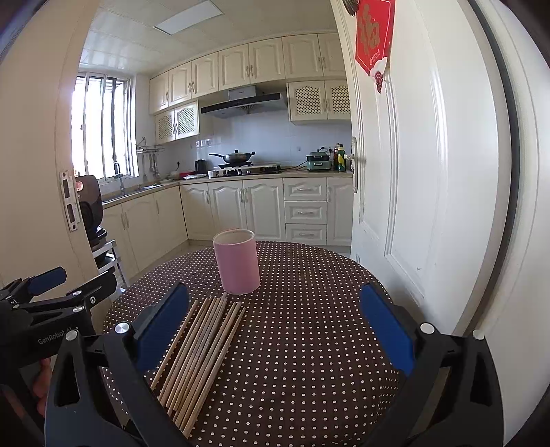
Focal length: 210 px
The distance between the lens and the counter located at (309, 344) is 258 mm.
Point (388, 86) lies at a distance from the counter located at (309, 344) of about 607 mm.
Looking at point (314, 319) and point (388, 171), the one further back is point (388, 171).
The camera sees point (172, 85) at a depth of 1934 mm.
Out of point (147, 186) and point (388, 86), closest to the camera is point (388, 86).
